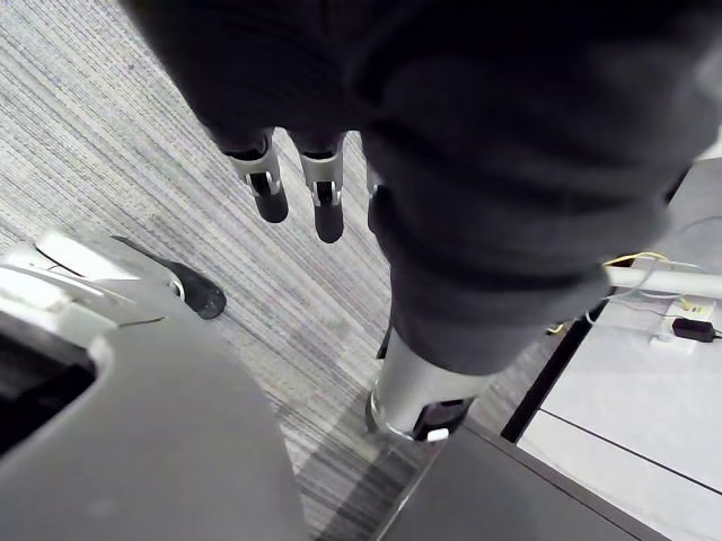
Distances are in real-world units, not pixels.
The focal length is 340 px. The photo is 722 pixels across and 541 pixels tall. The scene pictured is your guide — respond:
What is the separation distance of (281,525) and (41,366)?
10.5 cm

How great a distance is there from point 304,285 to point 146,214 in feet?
0.87

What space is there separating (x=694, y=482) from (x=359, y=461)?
64.7cm

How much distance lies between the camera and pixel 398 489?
2.645 ft

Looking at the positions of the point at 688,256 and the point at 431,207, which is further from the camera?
the point at 688,256

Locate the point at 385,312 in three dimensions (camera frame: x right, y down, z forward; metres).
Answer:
(0.028, 0.062, 0.719)

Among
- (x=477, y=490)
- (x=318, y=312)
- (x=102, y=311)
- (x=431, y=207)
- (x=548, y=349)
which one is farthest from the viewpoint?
(x=548, y=349)

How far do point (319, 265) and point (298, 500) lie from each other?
1.719ft

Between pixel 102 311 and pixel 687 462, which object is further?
pixel 687 462

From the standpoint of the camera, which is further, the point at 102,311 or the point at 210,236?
the point at 210,236

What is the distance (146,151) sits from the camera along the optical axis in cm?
50.1

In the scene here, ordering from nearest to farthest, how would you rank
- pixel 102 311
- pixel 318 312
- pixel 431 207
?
pixel 431 207, pixel 102 311, pixel 318 312

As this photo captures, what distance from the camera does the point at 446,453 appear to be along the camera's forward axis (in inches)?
20.89

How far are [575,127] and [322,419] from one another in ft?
2.36

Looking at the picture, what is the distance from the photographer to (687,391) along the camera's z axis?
0.76 metres

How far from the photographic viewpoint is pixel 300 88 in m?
0.07

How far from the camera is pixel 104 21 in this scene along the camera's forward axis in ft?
1.51

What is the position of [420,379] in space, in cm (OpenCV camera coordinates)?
(1.4, 2.8, 10.0)

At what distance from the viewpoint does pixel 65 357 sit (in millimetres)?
132

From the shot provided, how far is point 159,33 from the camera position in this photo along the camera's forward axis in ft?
0.22

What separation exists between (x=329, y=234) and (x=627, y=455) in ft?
2.94

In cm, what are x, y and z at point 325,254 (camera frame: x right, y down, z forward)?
(-8.8, -5.4, 64.4)

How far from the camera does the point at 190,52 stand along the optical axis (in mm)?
69
